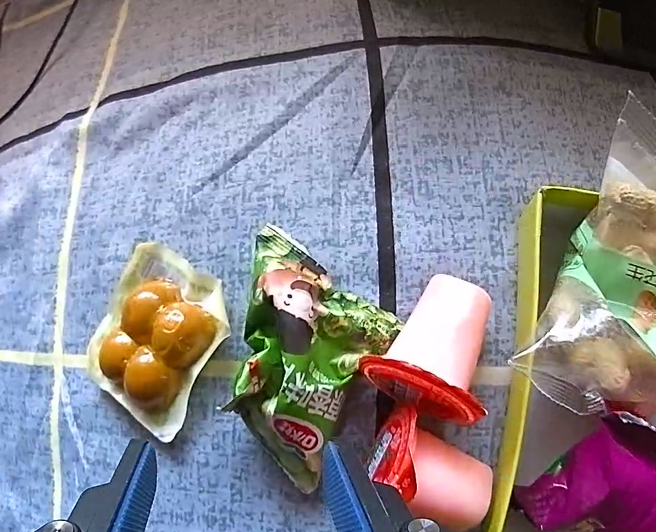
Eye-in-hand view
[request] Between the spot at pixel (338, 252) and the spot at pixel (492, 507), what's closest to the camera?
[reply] The spot at pixel (492, 507).
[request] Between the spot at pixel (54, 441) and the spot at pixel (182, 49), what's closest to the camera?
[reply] The spot at pixel (54, 441).
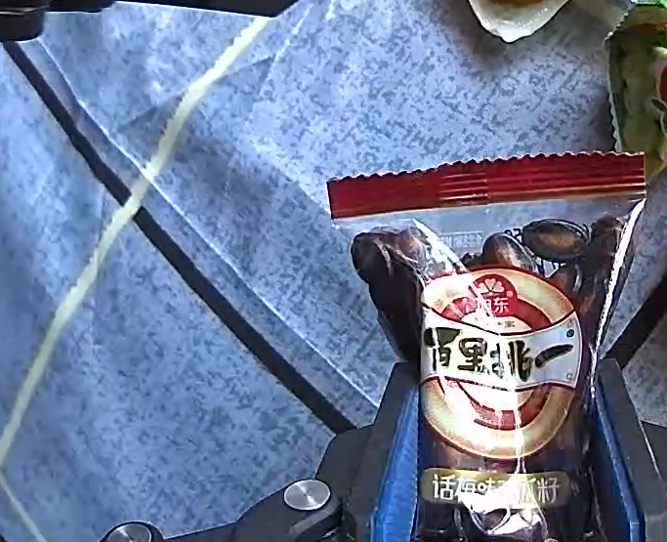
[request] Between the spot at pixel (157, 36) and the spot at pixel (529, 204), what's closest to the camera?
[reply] The spot at pixel (529, 204).
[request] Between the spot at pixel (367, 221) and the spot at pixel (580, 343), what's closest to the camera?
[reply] The spot at pixel (580, 343).
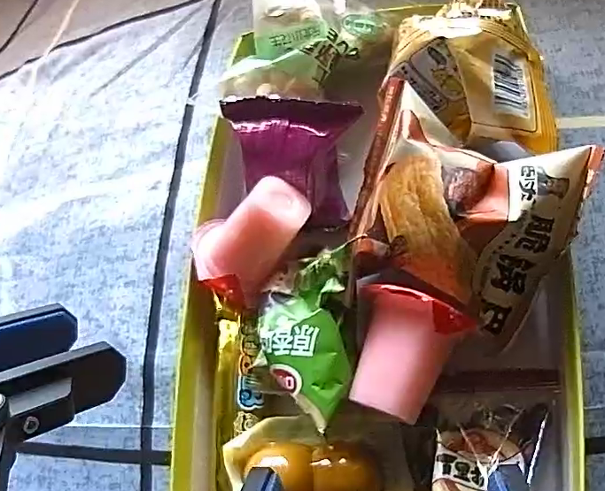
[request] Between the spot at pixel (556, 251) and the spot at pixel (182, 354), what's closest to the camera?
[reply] The spot at pixel (556, 251).
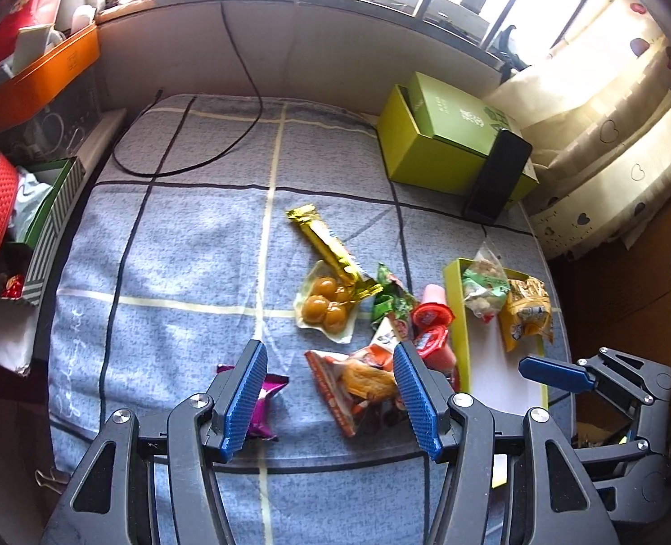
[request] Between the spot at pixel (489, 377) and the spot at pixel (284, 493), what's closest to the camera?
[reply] The spot at pixel (284, 493).
